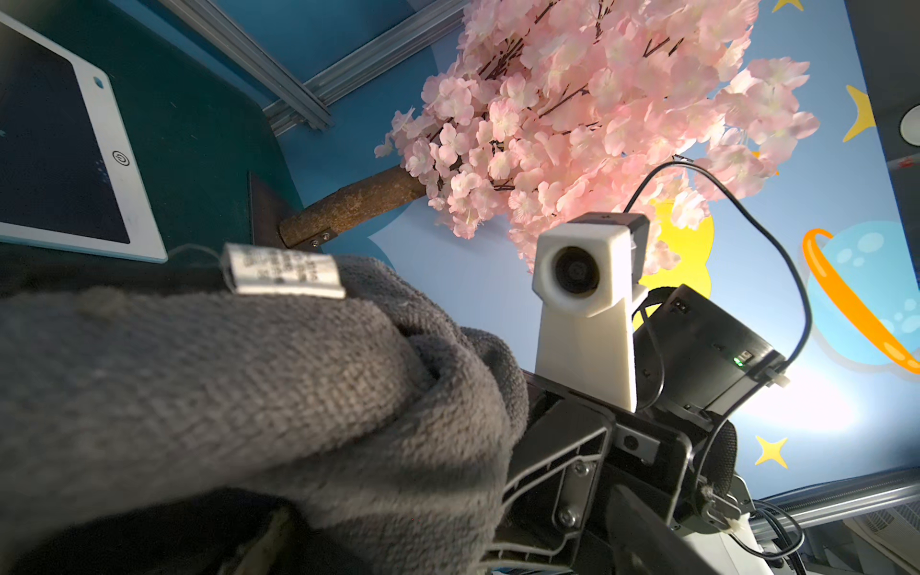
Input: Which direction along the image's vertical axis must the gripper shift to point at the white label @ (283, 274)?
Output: Shift up, then it points at the white label @ (283, 274).
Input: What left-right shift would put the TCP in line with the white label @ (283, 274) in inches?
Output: Probably 1.4 in left.
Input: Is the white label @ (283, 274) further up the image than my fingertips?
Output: Yes.
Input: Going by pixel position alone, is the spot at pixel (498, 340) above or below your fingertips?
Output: The spot at pixel (498, 340) appears above the fingertips in the camera image.
